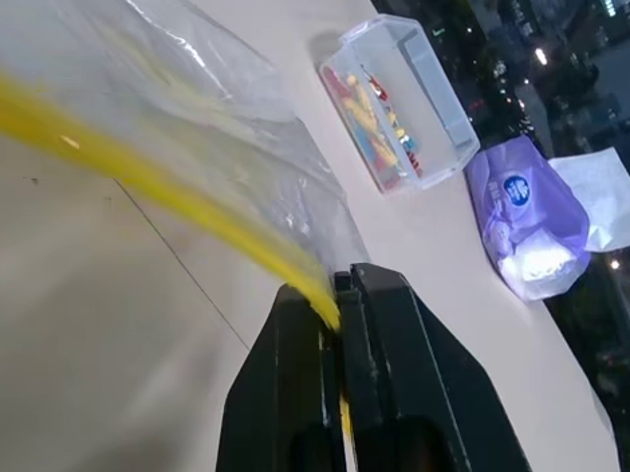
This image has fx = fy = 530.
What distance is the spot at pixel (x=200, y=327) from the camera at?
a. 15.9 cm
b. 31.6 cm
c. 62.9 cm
a. 15.9 cm
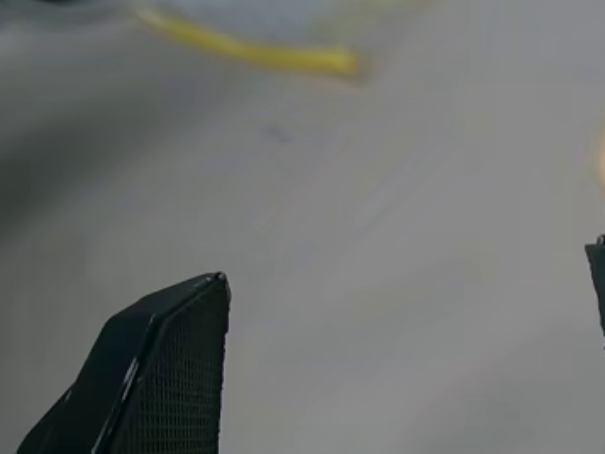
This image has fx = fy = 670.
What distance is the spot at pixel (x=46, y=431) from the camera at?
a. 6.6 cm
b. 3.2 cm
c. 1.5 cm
a. 6.6 cm
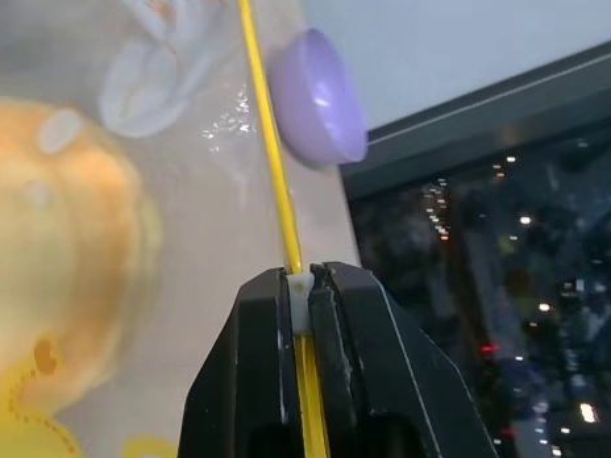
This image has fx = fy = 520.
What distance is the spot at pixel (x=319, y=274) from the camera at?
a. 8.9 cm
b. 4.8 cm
a. 8.9 cm
